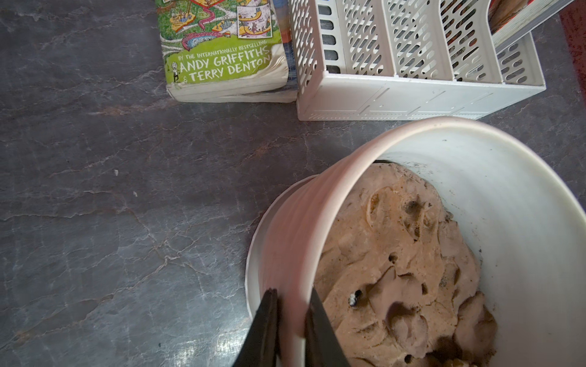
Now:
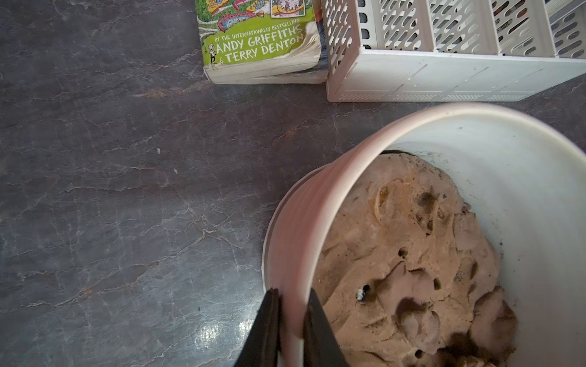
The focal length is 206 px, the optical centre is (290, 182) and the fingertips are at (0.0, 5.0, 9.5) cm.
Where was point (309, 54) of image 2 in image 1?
[276, 75]
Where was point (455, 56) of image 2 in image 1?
[414, 81]
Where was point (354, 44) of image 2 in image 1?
[318, 67]
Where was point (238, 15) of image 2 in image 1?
[204, 34]
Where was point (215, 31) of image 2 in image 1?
[179, 50]
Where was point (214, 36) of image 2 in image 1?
[177, 55]
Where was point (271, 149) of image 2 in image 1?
[240, 169]
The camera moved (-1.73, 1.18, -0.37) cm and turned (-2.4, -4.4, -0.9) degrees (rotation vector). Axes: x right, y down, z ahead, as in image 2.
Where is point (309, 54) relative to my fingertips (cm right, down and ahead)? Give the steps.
In image 1: (276, 75)
Lens distortion: small
Corrected for the turn = (276, 75) rotated by (2.4, 4.4, 0.9) degrees = (293, 64)
Parallax in x = 293 − 309 = -16 px
Pixels from centre = 293 − 290 = 3 px
Depth = (focal length × move right − pixels from centre × move ahead) ÷ parallax = (206 × (-1.73) − 3 × (-0.37)) ÷ (-16) = (-356.38 − (-1.11)) ÷ (-16) = -355.27 ÷ (-16) = 22.2 cm
Right of the camera ≈ 2.0 cm
Down from the camera ≈ -12.9 cm
Offset = (right, down, depth) − fingertips = (2.0, -12.9, 22.2) − (0.0, 5.0, 9.5) = (2.0, -17.9, 12.7) cm
If I closed now, would that point be between the fingertips? no
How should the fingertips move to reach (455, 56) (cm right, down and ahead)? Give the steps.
In image 1: (414, 81)
Lens distortion: small, but non-square pixels can throw off triangulation
Estimated depth ≈ 21.0 cm
Right of the camera ≈ 16.8 cm
Down from the camera ≈ -12.1 cm
Offset = (right, down, depth) − fingertips = (16.8, -12.1, 21.0) − (0.0, 5.0, 9.5) = (16.8, -17.1, 11.5) cm
If I closed now, would that point be between the fingertips? no
